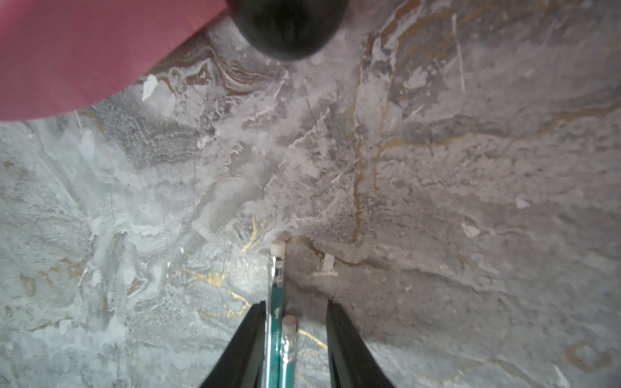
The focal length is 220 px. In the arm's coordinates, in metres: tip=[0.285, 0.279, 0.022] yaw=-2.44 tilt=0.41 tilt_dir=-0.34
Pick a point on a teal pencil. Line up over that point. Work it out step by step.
Teal pencil: at (277, 249)
Going straight down, the gripper lands at: (304, 298)
Error right in the picture ≈ -0.013 m
Error up in the picture ≈ 0.024 m
Picture right, in the arm's axes = (cos(yaw), sin(yaw)) = (cos(-2.44), sin(-2.44)) = (-0.764, -0.645)
Picture up, in the arm's axes = (-sin(yaw), cos(yaw)) = (0.645, -0.764)
Move = error right · picture right + error up · picture up = -0.013 · (-0.764, -0.645) + 0.024 · (0.645, -0.764) = (0.025, -0.010) m
New position = tip + move = (0.285, 0.279) + (0.025, -0.010) = (0.310, 0.269) m
Distance to move = √(0.025² + (-0.010)²) = 0.027 m
Lined up already (within 0.02 m)? 0.027 ≥ 0.02, so no
